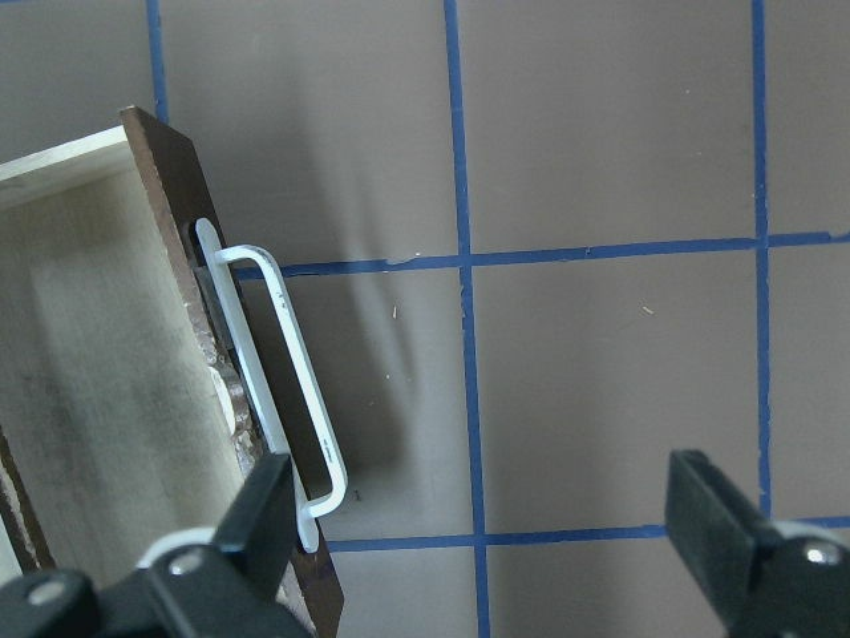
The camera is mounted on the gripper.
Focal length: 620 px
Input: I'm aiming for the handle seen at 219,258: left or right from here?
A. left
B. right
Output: A. left
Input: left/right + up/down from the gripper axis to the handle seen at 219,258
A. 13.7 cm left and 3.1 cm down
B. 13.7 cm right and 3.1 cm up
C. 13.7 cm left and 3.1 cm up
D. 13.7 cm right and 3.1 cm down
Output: C. 13.7 cm left and 3.1 cm up
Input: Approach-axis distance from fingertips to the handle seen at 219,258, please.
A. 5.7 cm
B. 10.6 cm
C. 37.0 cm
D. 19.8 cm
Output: D. 19.8 cm
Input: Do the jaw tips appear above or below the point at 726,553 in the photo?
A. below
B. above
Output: B. above
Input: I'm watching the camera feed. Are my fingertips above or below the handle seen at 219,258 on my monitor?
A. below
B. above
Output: A. below
